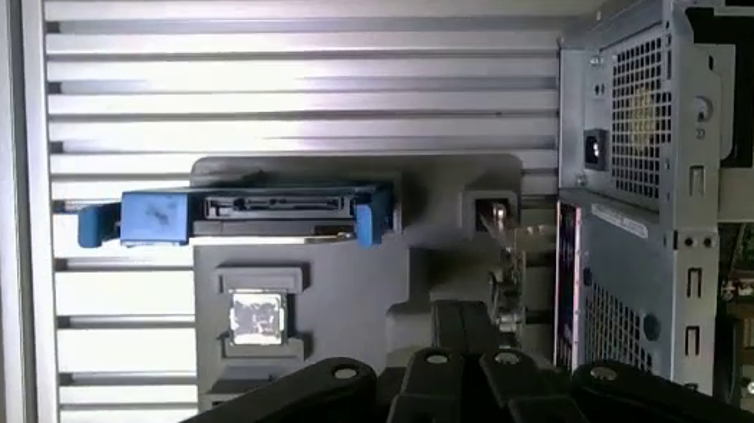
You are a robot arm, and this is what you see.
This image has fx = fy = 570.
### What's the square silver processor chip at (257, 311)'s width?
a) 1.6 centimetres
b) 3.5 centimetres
b) 3.5 centimetres

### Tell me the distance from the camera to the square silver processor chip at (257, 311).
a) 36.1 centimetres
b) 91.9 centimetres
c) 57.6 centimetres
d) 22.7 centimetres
a) 36.1 centimetres

